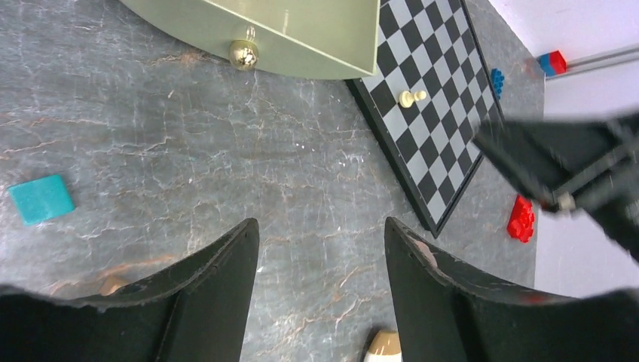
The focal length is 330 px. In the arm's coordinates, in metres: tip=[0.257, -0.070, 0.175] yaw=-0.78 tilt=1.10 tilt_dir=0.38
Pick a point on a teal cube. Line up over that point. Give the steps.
Teal cube: pixel (43, 201)
Going straight down, the gripper lands at: (203, 215)
Offset right in the picture: about -0.105 m
Offset up in the picture: about 0.012 m
Picture right, in the arm's axes = (cos(yaw), sin(yaw)) = (cos(-0.78), sin(-0.78)) = (0.711, -0.703)
Picture up, in the arm's axes = (-sin(yaw), cos(yaw)) = (0.703, 0.711)
Move = offset right * picture right + offset up * picture up = -0.105 * (0.711, -0.703) + 0.012 * (0.703, 0.711) = (-0.066, 0.082) m
Goal = tip + move = (0.257, -0.070) + (-0.066, 0.082) = (0.191, 0.012) m
Distance to move = sqrt((-0.066)^2 + 0.082^2) = 0.105 m
Lined up before the move (within 0.02 m)? 0.105 >= 0.02, so no
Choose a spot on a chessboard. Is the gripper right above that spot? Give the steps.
Chessboard: pixel (429, 53)
Going straight down, the gripper lands at: (203, 215)
Offset right in the picture: about 0.305 m
Offset up in the picture: about 0.222 m
Picture right, in the arm's axes = (cos(yaw), sin(yaw)) = (cos(-0.78), sin(-0.78)) = (0.711, -0.703)
Picture up, in the arm's axes = (-sin(yaw), cos(yaw)) = (0.703, 0.711)
Move = offset right * picture right + offset up * picture up = 0.305 * (0.711, -0.703) + 0.222 * (0.703, 0.711) = (0.373, -0.057) m
Goal = tip + move = (0.257, -0.070) + (0.373, -0.057) = (0.630, -0.127) m
Distance to move = sqrt(0.373^2 + (-0.057)^2) = 0.377 m
Lined up (within 0.02 m)? 0.377 >= 0.02, so no
